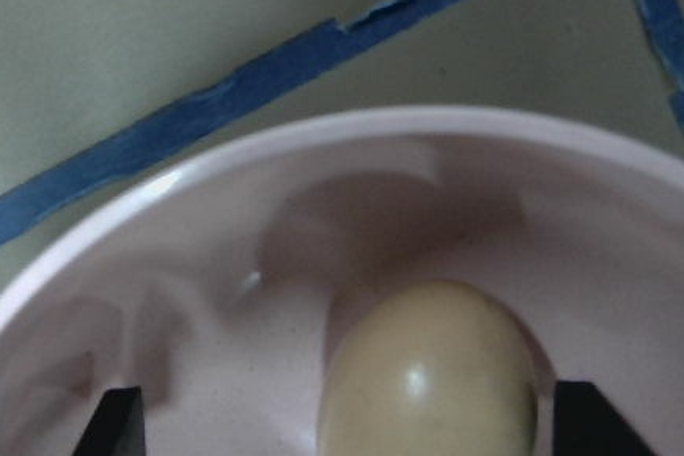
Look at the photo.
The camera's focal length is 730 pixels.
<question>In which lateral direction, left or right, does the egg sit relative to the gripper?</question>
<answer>right</answer>
